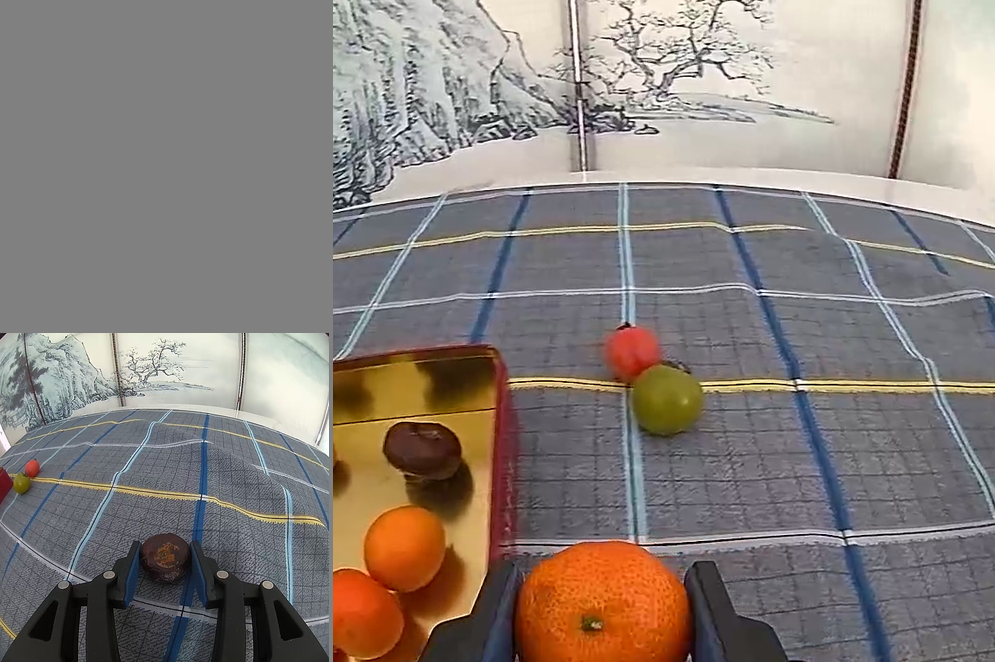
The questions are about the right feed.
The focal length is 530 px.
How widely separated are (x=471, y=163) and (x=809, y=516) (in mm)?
665

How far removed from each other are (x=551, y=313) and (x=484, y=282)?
0.078m

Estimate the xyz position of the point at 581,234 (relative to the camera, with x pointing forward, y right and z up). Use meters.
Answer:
(0.480, -0.073, 0.090)

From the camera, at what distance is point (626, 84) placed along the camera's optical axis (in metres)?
0.694

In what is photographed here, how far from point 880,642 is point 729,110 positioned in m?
0.708

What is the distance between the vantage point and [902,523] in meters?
0.242

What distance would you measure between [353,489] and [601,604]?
221 millimetres

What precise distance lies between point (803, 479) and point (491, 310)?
249 millimetres

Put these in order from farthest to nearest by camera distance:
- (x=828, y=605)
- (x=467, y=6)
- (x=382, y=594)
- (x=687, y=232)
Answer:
(x=467, y=6) > (x=687, y=232) > (x=828, y=605) > (x=382, y=594)

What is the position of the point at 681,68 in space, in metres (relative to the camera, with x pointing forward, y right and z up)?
(0.690, 0.033, 0.374)

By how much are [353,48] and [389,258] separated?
367 mm

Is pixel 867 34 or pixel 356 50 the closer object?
pixel 356 50

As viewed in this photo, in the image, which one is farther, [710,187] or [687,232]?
[710,187]

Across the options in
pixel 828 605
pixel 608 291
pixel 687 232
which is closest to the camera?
pixel 828 605

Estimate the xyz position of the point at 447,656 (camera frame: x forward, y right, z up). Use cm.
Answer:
(6.8, -3.5, -5.2)

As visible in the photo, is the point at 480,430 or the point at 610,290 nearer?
the point at 480,430

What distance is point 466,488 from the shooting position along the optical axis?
9.76 inches

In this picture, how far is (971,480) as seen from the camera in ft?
0.873

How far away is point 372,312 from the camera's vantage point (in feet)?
1.245

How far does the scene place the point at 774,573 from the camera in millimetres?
217

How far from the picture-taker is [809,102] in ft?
2.400

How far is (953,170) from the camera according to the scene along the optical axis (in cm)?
80.1

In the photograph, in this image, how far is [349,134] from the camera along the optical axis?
62.1 centimetres
